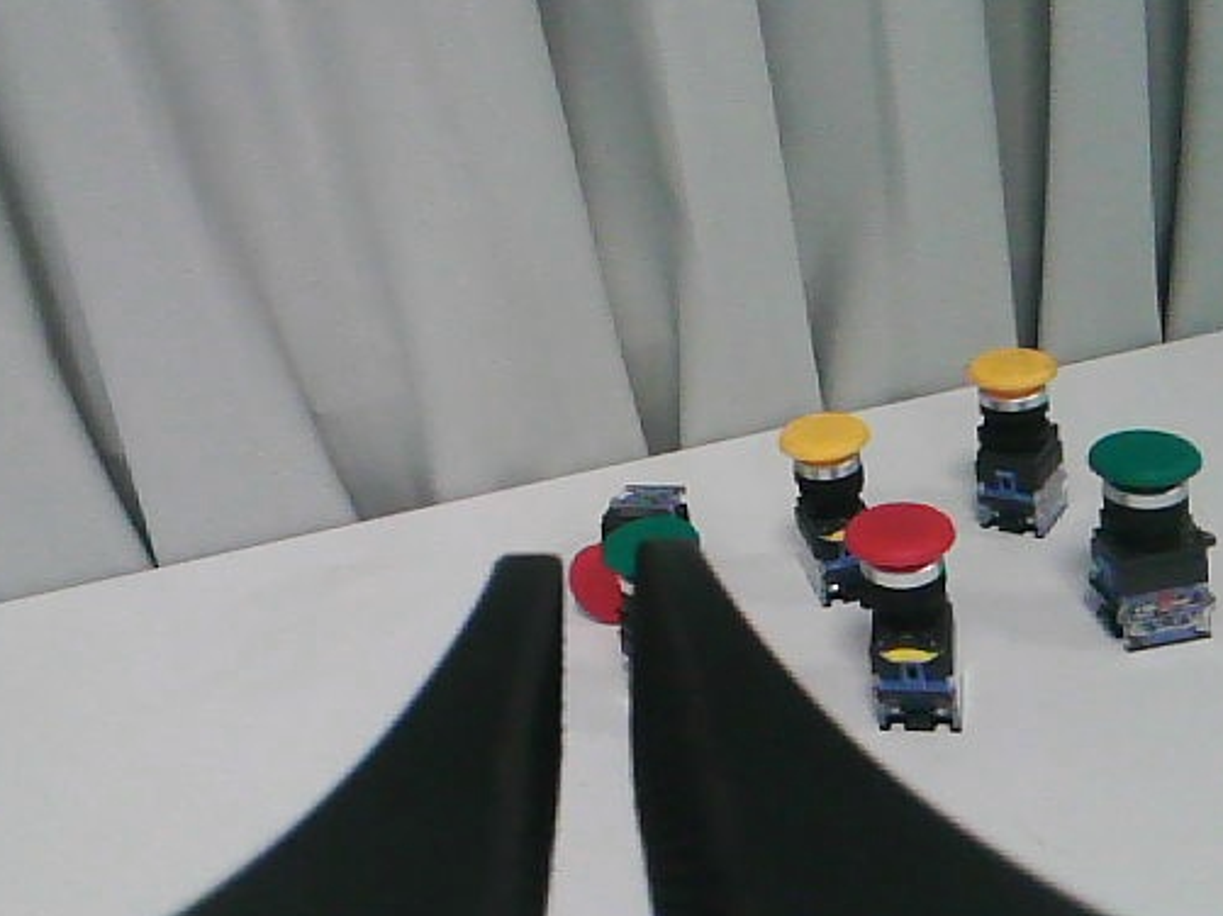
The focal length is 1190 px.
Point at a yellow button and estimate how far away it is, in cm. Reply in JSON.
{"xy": [819, 439], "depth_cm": 49.8}
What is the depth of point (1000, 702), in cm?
43.9
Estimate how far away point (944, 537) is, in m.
0.411
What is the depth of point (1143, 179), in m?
0.658
